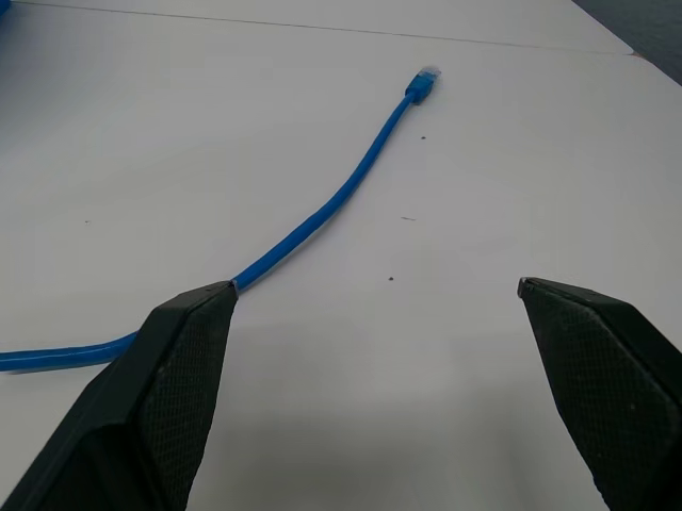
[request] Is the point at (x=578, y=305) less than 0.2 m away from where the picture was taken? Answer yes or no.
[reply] yes
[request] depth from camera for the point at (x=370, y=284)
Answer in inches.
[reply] The camera is 6.0 in from the point at (x=370, y=284).
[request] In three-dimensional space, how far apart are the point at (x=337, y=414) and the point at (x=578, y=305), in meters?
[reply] roughly 0.069 m
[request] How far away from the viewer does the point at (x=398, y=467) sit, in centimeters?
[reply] I'd estimate 11.3 cm.
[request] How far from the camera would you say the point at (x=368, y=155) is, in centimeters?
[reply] I'd say 19.3 cm.
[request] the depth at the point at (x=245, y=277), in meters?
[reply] Roughly 0.141 m.
